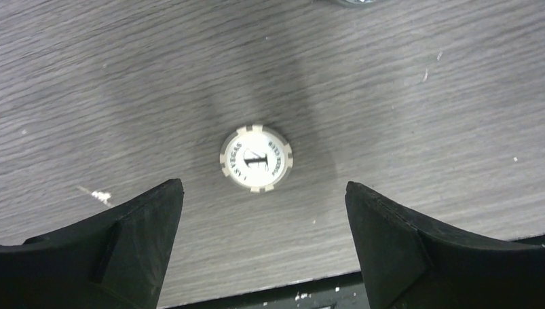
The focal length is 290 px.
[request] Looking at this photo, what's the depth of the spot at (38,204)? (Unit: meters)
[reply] 0.177 m
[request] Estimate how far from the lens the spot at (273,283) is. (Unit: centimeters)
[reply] 20.1 cm
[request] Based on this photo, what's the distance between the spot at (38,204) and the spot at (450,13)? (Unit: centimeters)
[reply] 24.8 cm
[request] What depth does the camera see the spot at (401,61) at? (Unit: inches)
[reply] 5.5 in
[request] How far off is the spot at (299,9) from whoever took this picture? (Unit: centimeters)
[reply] 13.2 cm
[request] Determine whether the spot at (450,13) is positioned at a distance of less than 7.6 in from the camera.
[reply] yes
